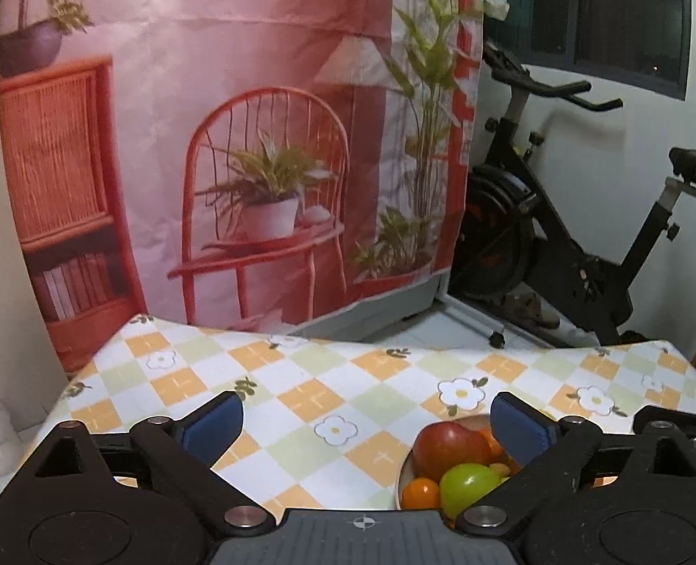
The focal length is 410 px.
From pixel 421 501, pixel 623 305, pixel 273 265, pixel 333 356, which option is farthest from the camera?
pixel 623 305

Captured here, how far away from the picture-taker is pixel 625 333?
123.3 centimetres

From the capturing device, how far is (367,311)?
122.3 centimetres

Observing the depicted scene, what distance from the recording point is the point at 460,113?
1136 mm

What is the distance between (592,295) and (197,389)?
1160 millimetres

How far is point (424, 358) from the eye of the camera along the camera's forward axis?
510 millimetres

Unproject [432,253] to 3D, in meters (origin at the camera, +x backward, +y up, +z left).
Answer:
(-1.309, 0.094, -0.273)

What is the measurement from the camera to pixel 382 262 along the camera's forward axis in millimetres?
1180

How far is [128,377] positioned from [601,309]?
1.27 meters

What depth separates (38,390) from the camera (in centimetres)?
86.0

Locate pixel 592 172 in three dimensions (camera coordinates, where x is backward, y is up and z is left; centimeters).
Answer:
(-124.3, 41.0, -87.6)

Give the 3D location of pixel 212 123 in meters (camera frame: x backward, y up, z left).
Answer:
(-0.702, 0.303, 0.258)

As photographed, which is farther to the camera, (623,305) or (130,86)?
(623,305)

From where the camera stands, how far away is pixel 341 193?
3.216 ft

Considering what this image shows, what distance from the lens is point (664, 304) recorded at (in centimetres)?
113.5

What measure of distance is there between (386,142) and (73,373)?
91.2 cm

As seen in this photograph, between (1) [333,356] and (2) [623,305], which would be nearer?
(1) [333,356]

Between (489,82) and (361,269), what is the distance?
792mm

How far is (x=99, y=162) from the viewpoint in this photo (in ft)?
1.92

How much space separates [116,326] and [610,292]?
1.31 m

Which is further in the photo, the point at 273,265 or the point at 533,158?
the point at 533,158

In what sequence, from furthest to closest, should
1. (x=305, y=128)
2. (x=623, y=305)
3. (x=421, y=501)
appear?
(x=623, y=305), (x=305, y=128), (x=421, y=501)

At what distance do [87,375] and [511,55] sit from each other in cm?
148.8
